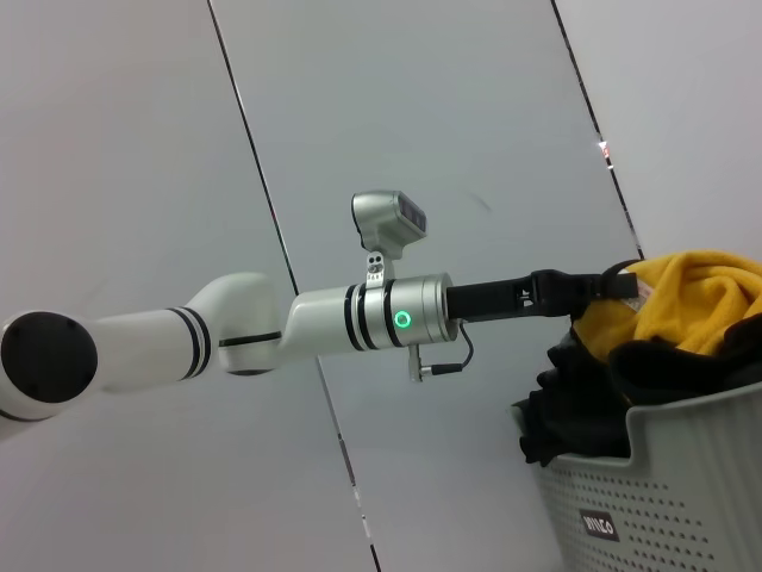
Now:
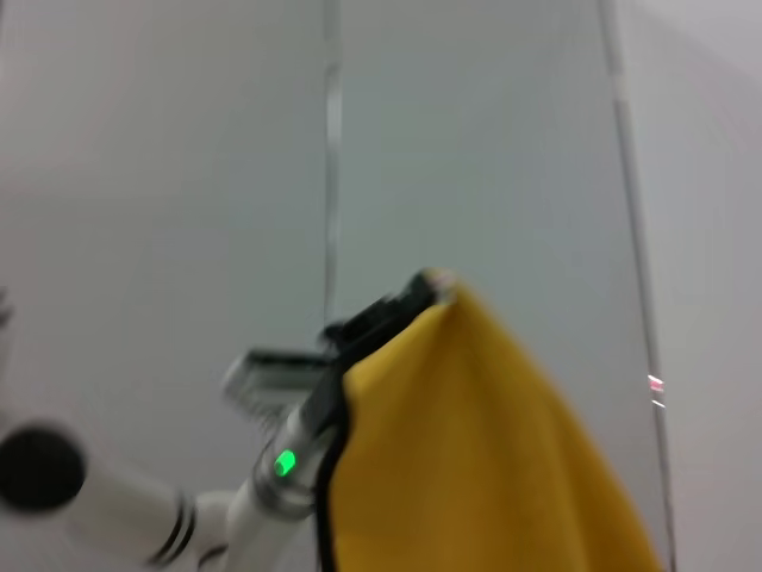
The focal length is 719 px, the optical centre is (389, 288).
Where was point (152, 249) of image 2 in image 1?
[47, 159]
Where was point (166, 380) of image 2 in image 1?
[115, 282]
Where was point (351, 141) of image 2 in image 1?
out of view
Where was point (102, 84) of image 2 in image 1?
out of view
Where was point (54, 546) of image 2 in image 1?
[73, 465]
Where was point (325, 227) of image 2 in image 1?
[214, 77]
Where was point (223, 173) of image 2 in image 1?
[86, 55]
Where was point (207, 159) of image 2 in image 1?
[64, 45]
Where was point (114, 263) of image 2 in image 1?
[15, 186]
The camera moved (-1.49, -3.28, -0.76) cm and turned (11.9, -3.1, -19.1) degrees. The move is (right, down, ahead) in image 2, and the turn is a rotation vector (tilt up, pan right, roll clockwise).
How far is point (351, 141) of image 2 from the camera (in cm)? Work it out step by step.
Same point in image 1: out of view, so can't triangulate
Estimated depth ≈ 86.6 cm
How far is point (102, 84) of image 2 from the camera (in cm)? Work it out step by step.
Same point in image 1: out of view, so can't triangulate
Estimated depth ≈ 82.1 cm
